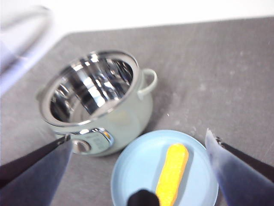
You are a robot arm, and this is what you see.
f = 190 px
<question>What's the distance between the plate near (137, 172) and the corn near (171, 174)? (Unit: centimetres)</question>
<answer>8.5 cm.</answer>
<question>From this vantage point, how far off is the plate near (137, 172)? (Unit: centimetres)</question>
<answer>39.7 cm.</answer>
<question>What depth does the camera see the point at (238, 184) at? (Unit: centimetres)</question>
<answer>9.8 cm.</answer>
